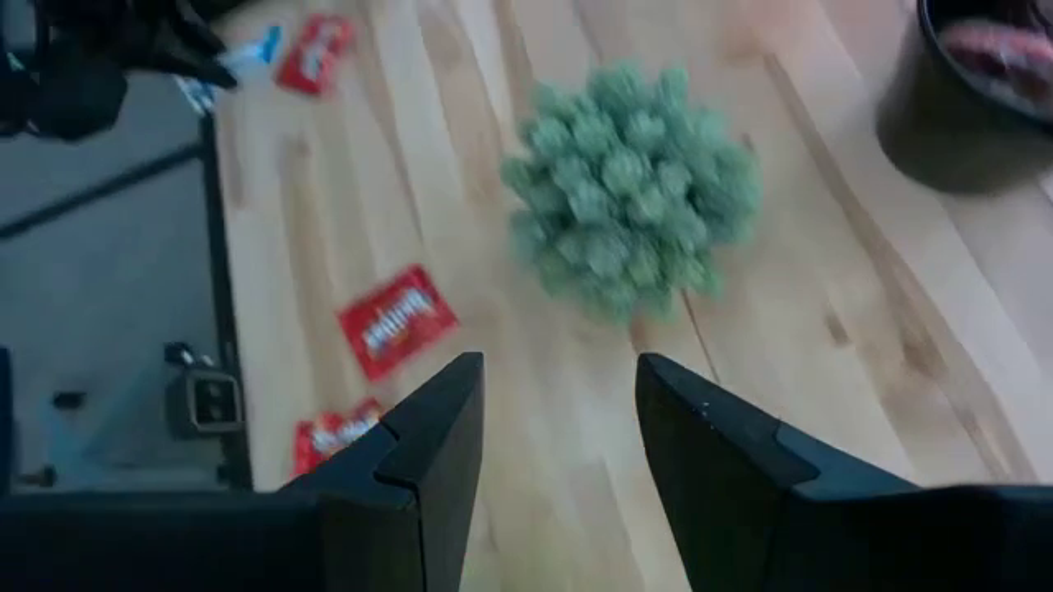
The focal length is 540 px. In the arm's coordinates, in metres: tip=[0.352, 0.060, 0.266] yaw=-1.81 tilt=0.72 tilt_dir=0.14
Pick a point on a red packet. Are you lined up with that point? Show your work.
Red packet: at (397, 321)
Spot straight below the gripper: (667, 434)
Gap right in the picture ~ -0.199 m
Gap up in the picture ~ 0.087 m
Picture right, in the arm's axes = (cos(yaw), sin(yaw)) = (cos(-1.81), sin(-1.81)) = (-0.237, -0.972)
Picture up, in the arm's axes = (-sin(yaw), cos(yaw)) = (0.972, -0.237)
Move = gap right * picture right + gap up * picture up = -0.199 * (-0.237, -0.972) + 0.087 * (0.972, -0.237) = (0.132, 0.173) m
Goal = tip + move = (0.352, 0.060) + (0.132, 0.173) = (0.484, 0.233) m
Distance to move = sqrt(0.132**2 + 0.173**2) = 0.218 m
Lined up (within 0.02 m)? 0.218 >= 0.02, so no
